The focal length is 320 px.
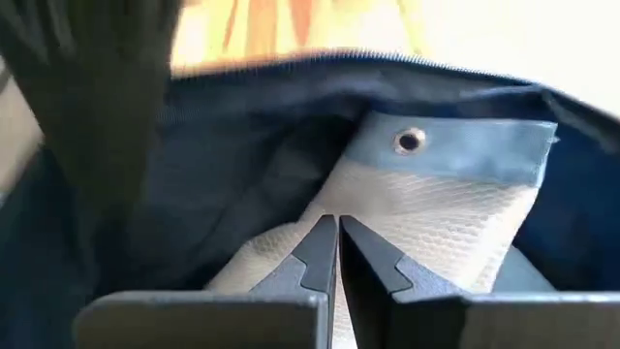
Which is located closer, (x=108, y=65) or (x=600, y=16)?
(x=108, y=65)

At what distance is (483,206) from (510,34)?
258 millimetres

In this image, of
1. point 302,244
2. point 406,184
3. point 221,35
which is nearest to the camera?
point 302,244

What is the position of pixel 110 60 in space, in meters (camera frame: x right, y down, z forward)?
(-0.057, -0.033, 0.088)

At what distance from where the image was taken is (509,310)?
3.4 centimetres

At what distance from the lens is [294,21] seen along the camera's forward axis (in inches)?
13.26

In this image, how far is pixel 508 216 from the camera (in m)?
0.11

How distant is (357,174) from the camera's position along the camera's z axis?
13.2 cm

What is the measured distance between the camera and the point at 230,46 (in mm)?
330

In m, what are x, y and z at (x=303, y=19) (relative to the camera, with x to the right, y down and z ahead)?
(-0.007, -0.168, 0.337)

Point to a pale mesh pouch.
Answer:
(437, 223)

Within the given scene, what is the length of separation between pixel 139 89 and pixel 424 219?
107mm

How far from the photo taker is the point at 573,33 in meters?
0.28

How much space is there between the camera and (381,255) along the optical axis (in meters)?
0.07

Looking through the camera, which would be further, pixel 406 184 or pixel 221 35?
pixel 221 35

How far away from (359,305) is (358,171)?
0.07 metres

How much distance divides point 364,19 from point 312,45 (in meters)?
0.06

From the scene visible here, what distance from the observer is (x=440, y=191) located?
0.12 m
